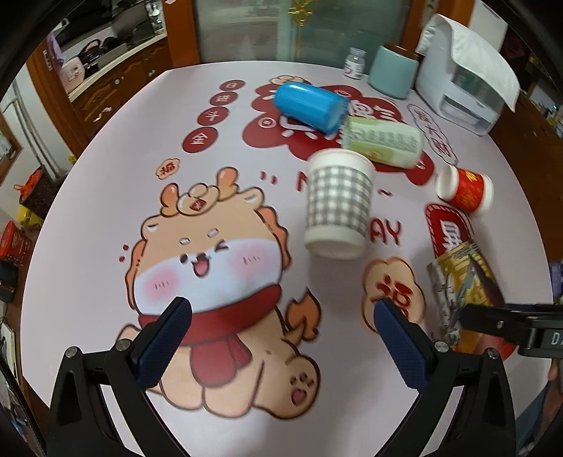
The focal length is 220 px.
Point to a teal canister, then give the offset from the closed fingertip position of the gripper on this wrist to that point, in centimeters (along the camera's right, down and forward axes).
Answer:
(394, 70), offset (26.4, -42.2, 20.2)

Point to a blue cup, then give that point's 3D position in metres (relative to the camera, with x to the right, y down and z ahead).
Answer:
(310, 105), at (0.042, -0.185, 0.260)

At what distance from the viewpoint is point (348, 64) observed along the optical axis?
39.9 cm

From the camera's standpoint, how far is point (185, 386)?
0.495 feet

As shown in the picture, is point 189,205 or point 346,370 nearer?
point 346,370

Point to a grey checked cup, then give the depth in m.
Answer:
(338, 204), 0.172 m

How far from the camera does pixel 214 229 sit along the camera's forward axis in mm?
222

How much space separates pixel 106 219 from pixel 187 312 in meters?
0.229

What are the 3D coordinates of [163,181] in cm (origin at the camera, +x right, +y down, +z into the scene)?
(-15.5, -7.5, 24.9)

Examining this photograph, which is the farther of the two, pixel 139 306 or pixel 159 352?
pixel 139 306

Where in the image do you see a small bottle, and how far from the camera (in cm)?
[355, 63], 38.8 cm

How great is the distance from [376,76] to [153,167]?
52.0 cm

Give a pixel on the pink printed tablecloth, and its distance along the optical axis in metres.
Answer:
[106, 218], 0.223 metres

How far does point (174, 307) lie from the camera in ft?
0.314

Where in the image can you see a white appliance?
[465, 77]

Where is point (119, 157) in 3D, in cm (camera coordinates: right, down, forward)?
(-27.4, -13.9, 27.5)

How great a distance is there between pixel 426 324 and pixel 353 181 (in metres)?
0.171

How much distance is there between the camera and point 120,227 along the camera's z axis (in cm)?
21.8

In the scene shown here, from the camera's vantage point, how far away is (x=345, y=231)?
16.8 centimetres

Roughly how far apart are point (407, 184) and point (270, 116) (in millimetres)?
241

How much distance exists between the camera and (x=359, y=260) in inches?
8.34

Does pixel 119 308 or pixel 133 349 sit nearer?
pixel 133 349

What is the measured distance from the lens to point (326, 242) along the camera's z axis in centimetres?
17.3
